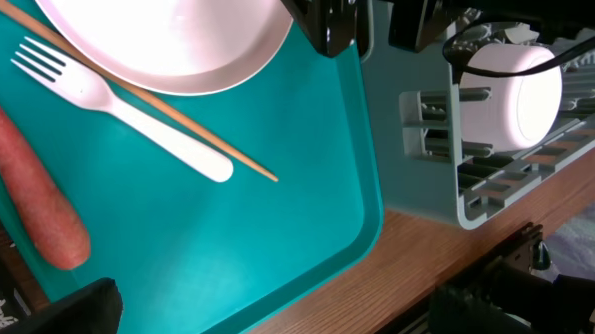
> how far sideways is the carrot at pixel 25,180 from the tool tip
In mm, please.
153 mm left
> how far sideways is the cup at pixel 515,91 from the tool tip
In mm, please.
219 mm right
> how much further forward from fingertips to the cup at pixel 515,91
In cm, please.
23.0 cm
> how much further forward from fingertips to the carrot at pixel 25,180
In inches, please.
4.1 in
